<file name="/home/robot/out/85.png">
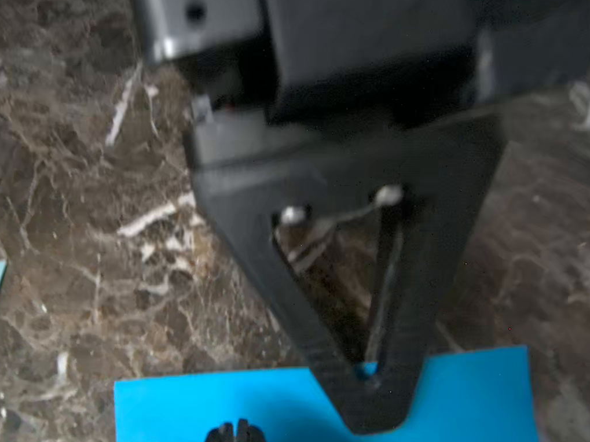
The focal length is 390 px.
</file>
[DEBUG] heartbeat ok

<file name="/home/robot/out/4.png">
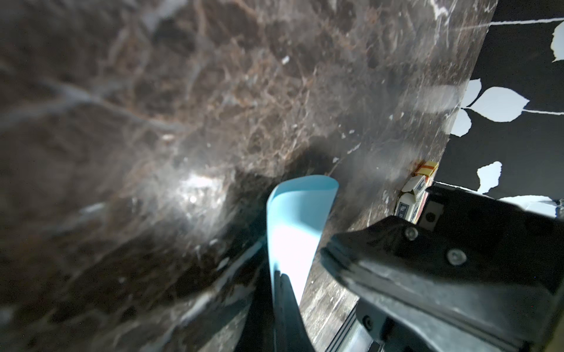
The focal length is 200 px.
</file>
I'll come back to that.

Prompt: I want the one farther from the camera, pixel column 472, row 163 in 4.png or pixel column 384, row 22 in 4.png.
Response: pixel column 472, row 163 in 4.png

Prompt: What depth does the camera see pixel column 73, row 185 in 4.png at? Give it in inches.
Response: 1.5

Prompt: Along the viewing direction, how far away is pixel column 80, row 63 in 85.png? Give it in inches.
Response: 8.7

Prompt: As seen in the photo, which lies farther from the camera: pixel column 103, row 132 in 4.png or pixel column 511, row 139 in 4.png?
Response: pixel column 511, row 139 in 4.png

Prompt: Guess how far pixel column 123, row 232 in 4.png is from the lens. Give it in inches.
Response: 1.8

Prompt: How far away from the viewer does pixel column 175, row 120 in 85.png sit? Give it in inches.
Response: 7.7

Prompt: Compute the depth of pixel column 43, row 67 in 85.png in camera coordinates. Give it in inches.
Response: 8.7

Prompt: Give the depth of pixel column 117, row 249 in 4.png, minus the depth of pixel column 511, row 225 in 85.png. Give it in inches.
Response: -4.7

